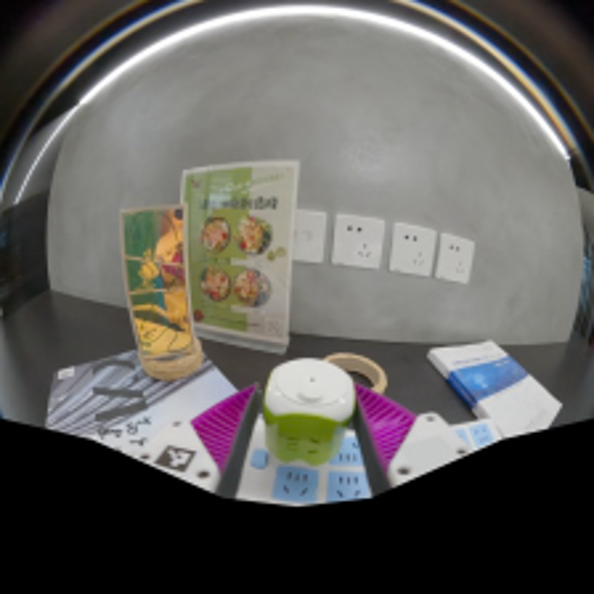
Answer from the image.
**Question:** Next: the point at (144,271) or the point at (460,247), which is closer to the camera? Return JSON.
**Answer:** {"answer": "point at (144,271)"}

**Question:** how far is the point at (168,229) from the point at (144,271) in real life
Report lengths in cm. Return JSON.
**Answer:** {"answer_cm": 5.8}

**Question:** Going by depth from the camera, is the point at (112,375) the nearer one relative to the point at (104,346)? Return JSON.
**Answer:** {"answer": true}

**Question:** Okay, the point at (391,314) versus the point at (168,229): which one's closer to the camera? Return JSON.
**Answer:** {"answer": "point at (168,229)"}

**Question:** What's the z-distance of the point at (314,255) from the camera (cm)? Return JSON.
**Answer:** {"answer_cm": 39.8}

**Question:** Let me check the distance from the point at (460,247) to the point at (112,375). Report lengths in cm. Return JSON.
**Answer:** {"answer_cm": 64.1}

